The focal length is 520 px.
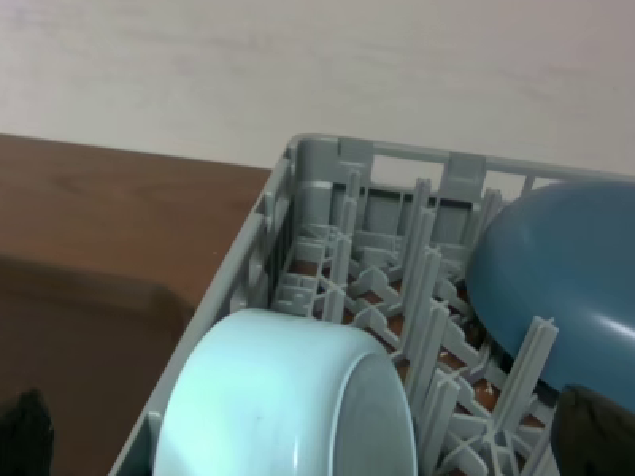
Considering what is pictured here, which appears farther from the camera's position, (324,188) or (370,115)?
(370,115)

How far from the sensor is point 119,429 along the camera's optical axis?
28.0cm

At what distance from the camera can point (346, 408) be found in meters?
0.156

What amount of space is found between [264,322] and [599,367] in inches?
7.12

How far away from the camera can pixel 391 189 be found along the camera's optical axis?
0.457 metres

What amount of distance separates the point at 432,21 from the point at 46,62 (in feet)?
1.436

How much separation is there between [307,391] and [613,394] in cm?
18.5

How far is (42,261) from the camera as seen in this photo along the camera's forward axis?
411mm

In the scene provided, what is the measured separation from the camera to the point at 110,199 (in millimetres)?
516

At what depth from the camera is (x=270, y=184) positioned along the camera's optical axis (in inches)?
13.70

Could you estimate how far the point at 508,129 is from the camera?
57.1cm

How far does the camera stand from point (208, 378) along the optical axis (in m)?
0.158

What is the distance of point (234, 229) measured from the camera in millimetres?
488

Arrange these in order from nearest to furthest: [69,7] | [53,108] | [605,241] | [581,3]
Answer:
[605,241], [581,3], [69,7], [53,108]

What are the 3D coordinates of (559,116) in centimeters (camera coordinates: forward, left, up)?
(56.1, -25.7, 12.9)

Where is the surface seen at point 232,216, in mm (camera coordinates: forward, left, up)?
(509, 85, 21)

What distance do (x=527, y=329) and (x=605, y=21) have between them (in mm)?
390

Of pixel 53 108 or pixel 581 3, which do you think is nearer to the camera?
pixel 581 3

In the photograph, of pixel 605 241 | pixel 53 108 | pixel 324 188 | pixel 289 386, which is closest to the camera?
pixel 289 386

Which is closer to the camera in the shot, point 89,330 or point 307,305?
point 89,330

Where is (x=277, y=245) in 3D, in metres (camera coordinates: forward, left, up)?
(0.369, 0.030, -0.005)

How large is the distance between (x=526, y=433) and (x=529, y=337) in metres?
0.065

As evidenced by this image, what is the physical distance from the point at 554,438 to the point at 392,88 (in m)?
0.506
